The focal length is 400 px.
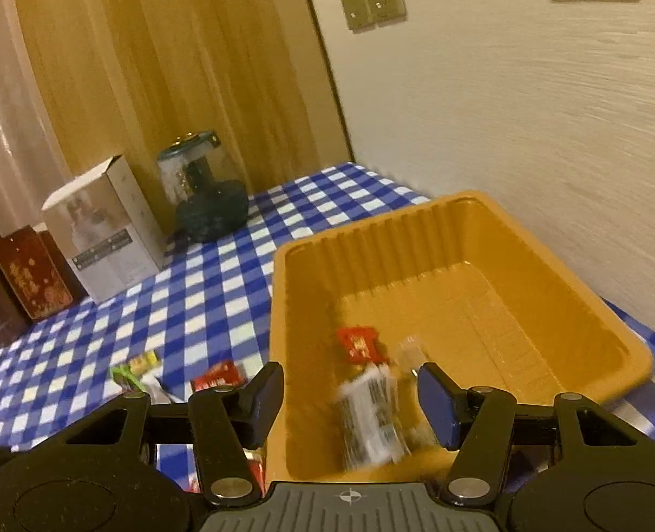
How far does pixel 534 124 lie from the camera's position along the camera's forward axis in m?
0.301

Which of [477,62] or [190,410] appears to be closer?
[190,410]

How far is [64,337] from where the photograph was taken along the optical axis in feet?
1.730

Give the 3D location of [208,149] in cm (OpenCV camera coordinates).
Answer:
(-18.1, -17.7, 58.1)

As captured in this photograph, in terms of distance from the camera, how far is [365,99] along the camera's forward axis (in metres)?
0.618

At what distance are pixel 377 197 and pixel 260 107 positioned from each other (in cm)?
28.2

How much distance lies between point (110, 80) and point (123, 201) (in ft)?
0.759

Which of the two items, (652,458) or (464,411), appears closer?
(652,458)

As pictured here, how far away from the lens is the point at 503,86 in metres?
0.317

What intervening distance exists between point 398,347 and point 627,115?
9.73 inches

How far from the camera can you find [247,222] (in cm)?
66.4

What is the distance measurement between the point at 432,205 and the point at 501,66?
0.152 meters

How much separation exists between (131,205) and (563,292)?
1.928 ft

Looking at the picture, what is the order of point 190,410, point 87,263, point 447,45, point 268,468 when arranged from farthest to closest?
point 87,263 → point 447,45 → point 268,468 → point 190,410

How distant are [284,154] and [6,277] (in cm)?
56.6

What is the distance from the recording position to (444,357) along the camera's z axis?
30.3 centimetres

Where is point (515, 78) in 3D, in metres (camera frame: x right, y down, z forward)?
(0.160, -0.163, 0.296)

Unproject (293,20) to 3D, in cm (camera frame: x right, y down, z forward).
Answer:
(-6.6, -44.2, 63.3)

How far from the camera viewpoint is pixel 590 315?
0.207 metres

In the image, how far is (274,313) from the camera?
30.9 cm

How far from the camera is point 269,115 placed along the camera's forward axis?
0.696 meters

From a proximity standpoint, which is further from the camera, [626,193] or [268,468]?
[626,193]

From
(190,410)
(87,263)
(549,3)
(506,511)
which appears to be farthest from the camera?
(87,263)
